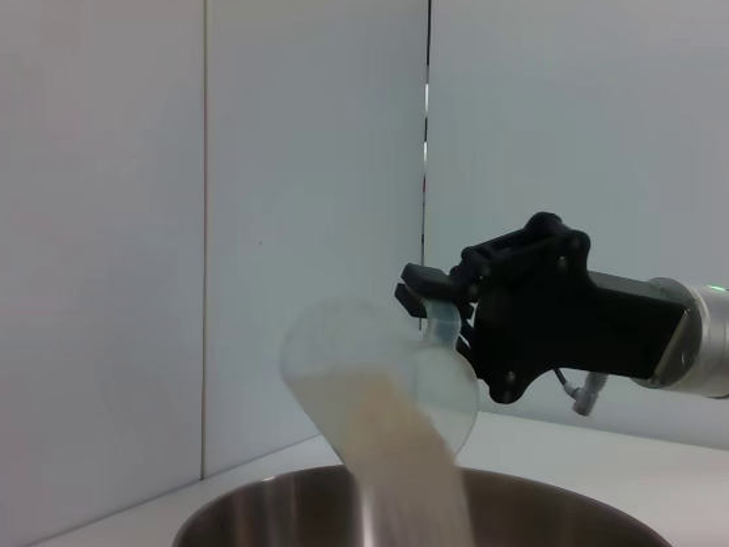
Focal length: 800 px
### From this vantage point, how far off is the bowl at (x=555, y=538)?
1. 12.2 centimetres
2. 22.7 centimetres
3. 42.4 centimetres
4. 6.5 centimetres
3. 42.4 centimetres

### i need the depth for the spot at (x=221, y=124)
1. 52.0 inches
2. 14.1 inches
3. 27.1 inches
3. 27.1 inches

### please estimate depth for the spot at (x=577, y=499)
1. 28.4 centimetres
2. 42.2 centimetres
2. 42.2 centimetres

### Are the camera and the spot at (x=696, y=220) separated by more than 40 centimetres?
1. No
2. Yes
2. Yes

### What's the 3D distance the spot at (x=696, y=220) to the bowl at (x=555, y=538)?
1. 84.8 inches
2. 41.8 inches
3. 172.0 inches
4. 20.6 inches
4. 20.6 inches

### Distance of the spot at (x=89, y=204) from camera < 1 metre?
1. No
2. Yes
2. Yes

